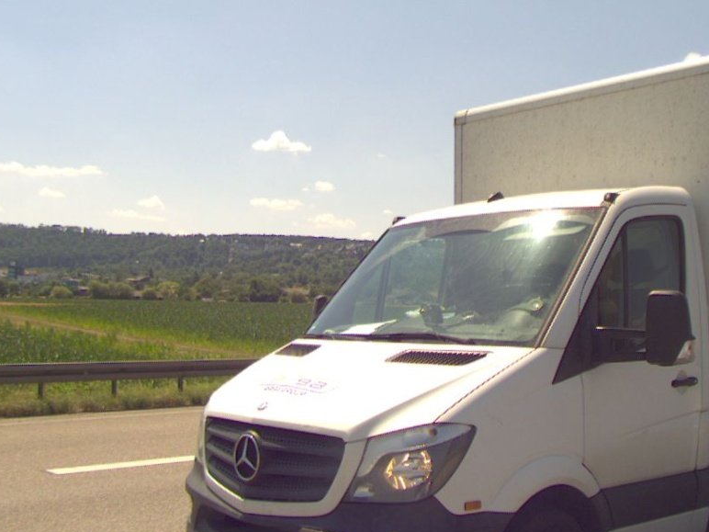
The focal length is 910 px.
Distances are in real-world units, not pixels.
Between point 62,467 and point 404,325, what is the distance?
5274 mm

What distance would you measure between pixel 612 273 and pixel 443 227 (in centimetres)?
151

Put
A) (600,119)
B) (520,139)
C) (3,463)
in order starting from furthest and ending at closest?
(3,463), (520,139), (600,119)

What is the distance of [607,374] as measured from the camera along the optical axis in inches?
173

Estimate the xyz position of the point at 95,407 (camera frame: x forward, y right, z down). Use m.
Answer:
(14.74, -4.22, 2.23)

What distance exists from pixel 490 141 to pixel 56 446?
6.51 metres

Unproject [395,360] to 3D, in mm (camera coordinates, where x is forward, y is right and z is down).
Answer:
(4650, 210, 469)

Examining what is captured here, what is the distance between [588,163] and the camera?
6.22 meters

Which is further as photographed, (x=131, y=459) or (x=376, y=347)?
(x=131, y=459)

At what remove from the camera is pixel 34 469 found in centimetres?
902

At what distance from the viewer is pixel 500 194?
682 centimetres

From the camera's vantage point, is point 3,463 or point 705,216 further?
point 3,463

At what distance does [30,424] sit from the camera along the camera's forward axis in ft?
41.3

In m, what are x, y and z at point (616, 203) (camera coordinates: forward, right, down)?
(4.92, 1.41, -0.32)

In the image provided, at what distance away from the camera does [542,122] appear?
21.5ft

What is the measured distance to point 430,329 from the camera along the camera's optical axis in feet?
16.8

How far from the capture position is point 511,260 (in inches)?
249

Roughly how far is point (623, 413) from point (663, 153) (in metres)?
2.00

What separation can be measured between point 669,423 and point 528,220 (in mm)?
1312

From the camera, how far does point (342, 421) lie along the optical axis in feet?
14.4

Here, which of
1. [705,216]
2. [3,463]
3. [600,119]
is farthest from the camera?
[3,463]

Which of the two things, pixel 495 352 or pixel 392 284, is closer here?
pixel 495 352

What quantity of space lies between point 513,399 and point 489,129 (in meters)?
3.14
